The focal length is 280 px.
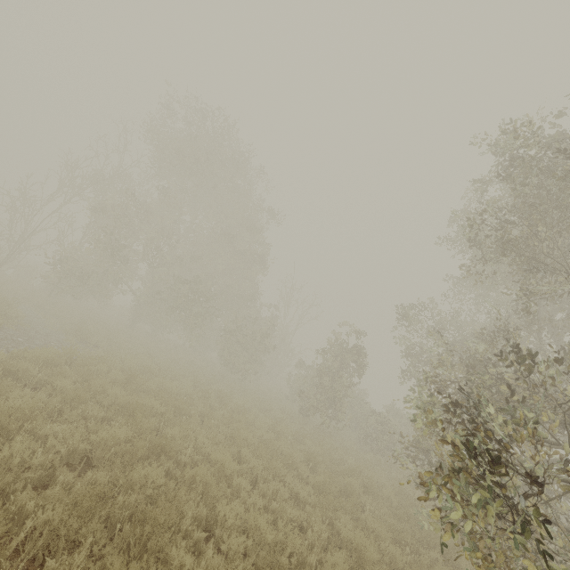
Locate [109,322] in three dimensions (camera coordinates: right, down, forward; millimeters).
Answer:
(-12305, 2648, 19938)

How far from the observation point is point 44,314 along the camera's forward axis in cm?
1567

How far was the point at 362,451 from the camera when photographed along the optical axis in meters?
16.4

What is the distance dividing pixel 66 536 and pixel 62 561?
0.33m

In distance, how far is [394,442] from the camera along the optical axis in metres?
16.5

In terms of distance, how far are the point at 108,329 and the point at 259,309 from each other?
42.0 ft

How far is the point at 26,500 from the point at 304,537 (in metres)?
4.68

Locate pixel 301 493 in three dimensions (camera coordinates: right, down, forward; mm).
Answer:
(411, 5213, 7113)

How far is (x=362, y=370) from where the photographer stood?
15.8 m

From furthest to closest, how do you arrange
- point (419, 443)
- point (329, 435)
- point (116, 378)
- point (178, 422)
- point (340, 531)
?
point (329, 435) → point (419, 443) → point (116, 378) → point (178, 422) → point (340, 531)

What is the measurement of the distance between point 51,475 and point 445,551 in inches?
357

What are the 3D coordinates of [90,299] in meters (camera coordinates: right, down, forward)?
(-17.31, 1.31, 25.34)

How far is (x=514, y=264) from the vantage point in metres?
7.96

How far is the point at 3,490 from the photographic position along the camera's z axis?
3715mm

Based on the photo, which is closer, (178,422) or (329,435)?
(178,422)

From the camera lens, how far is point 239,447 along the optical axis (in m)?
8.26

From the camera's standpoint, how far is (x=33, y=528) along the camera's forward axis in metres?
3.59

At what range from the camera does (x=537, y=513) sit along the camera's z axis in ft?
9.25

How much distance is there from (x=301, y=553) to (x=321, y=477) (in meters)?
3.29

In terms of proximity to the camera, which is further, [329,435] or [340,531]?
[329,435]

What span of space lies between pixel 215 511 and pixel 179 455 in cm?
164

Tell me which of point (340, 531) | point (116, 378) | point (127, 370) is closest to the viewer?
point (340, 531)

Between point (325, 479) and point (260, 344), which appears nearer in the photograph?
point (325, 479)
